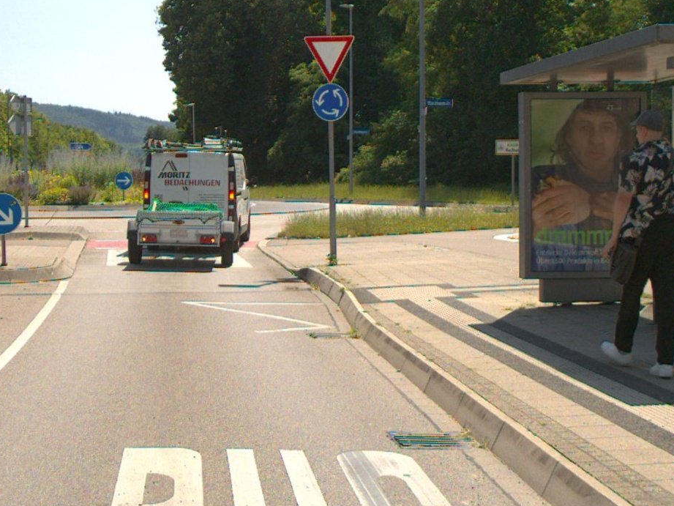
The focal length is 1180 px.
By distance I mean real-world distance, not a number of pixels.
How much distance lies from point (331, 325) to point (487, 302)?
5.70ft

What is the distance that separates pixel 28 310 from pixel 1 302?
93 cm

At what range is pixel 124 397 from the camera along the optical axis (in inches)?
327

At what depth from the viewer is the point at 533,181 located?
12554 mm

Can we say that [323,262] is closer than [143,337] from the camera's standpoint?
No

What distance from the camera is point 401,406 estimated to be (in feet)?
27.9

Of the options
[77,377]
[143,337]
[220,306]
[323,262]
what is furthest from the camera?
[323,262]

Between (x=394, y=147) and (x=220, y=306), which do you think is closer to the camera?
(x=220, y=306)

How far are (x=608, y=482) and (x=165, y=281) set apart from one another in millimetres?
12454

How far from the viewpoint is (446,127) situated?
6623 cm

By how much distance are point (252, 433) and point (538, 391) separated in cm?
202

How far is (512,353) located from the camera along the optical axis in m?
9.57

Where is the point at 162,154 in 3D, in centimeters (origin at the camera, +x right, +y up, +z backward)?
(-333, 179, -2242)

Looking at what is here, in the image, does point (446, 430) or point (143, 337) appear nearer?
point (446, 430)

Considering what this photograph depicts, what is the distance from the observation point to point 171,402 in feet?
27.1

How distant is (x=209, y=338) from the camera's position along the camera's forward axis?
11.7 metres

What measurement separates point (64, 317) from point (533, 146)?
540 centimetres

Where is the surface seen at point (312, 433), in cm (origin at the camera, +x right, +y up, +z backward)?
(-16, -106, -742)

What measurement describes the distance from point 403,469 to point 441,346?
3739mm

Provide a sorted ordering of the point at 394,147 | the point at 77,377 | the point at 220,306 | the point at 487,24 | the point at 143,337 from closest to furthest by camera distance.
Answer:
the point at 77,377
the point at 143,337
the point at 220,306
the point at 487,24
the point at 394,147

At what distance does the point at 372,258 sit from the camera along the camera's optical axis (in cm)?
2064

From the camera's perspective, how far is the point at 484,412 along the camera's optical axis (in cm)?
764

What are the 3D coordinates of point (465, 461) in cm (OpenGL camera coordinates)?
(73, -113, -692)
